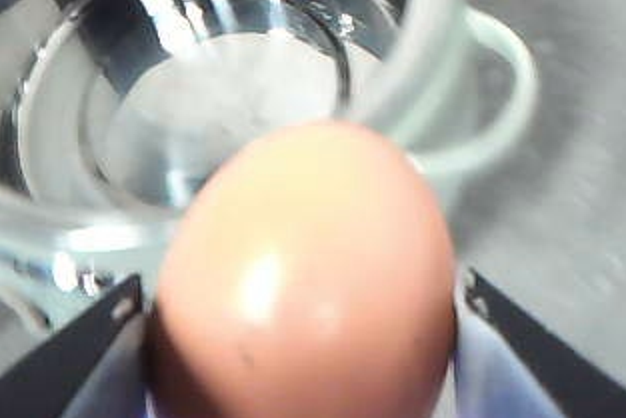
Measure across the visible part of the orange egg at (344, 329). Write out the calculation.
Actual size ~ 3.9 cm
Endpoints: (151, 329), (453, 329)
Size in the image = 453 - 151 = 302 px
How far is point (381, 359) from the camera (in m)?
0.108
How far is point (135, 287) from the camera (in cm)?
12.1
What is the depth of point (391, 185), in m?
0.119
